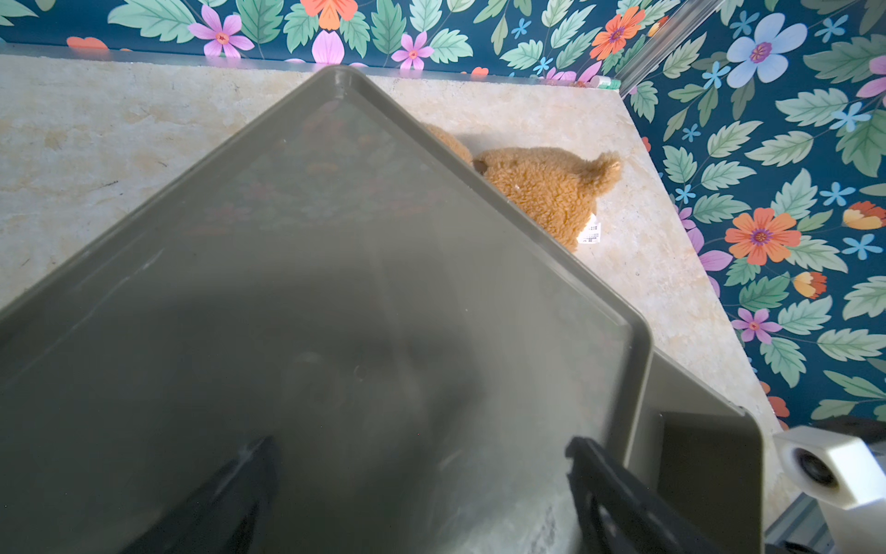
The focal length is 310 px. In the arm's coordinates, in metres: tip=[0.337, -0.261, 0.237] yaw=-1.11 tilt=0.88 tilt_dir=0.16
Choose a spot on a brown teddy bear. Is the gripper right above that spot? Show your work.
Brown teddy bear: pixel (549, 181)
Where the gripper would land: (401, 442)
Offset right in the picture ≈ 0.147 m
Offset up in the picture ≈ 0.190 m
Picture right, in the arm's axes = (cos(yaw), sin(yaw)) = (cos(-1.11), sin(-1.11)) = (0.445, -0.896)
Picture up, in the arm's axes = (-sin(yaw), cos(yaw)) = (0.896, 0.445)
Move = offset right × picture right + offset up × picture up = 0.147 × (0.445, -0.896) + 0.190 × (0.896, 0.445) = (0.236, -0.047) m
Goal = tip + move = (0.337, -0.261) + (0.236, -0.047) = (0.573, -0.308) m
Length of the move = √(0.236² + (-0.047)²) = 0.241 m
Lined up (within 0.02 m)? 0.241 ≥ 0.02, so no
